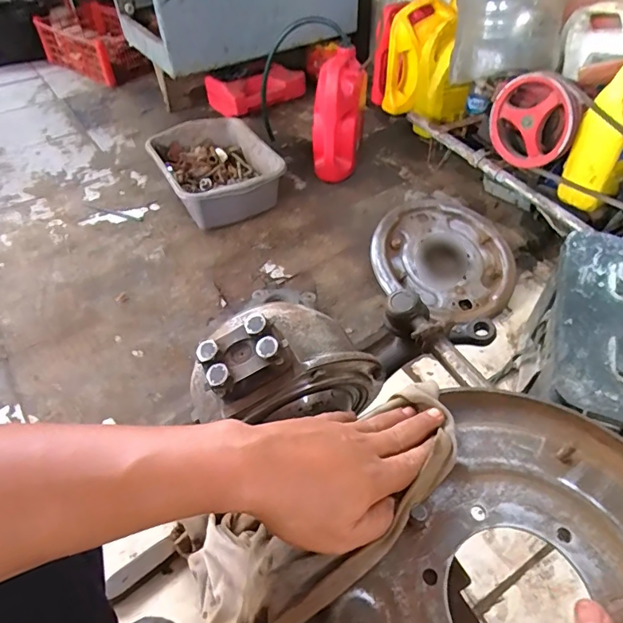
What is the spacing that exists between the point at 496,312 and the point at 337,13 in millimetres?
896

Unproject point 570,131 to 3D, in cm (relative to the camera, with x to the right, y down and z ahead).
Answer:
(48.6, -33.9, 89.3)

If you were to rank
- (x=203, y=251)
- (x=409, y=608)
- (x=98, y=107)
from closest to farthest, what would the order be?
1. (x=409, y=608)
2. (x=203, y=251)
3. (x=98, y=107)

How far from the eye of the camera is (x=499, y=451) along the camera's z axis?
36.0cm

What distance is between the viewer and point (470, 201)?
3.676 feet

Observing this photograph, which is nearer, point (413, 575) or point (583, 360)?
point (413, 575)

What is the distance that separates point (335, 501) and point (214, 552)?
0.334m

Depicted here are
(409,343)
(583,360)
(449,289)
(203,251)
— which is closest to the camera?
(409,343)

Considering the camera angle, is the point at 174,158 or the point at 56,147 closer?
the point at 174,158

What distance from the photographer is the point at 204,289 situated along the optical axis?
3.226ft

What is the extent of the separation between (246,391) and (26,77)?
5.194 feet

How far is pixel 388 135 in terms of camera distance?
1351 millimetres

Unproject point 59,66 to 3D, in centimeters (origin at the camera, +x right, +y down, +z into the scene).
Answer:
(-81.9, -79.6, 154.2)

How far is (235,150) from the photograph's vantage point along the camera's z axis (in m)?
1.218

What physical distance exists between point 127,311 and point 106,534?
0.733m

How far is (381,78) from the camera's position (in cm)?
132.4

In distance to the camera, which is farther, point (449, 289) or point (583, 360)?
point (449, 289)

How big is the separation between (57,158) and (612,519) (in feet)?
4.586

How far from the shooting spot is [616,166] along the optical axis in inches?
34.68

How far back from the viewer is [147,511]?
0.856 feet

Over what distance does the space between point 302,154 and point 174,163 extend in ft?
1.171

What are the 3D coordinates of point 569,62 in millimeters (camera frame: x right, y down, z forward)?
(556, -537, 1024)

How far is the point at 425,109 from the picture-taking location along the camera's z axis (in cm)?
124.0
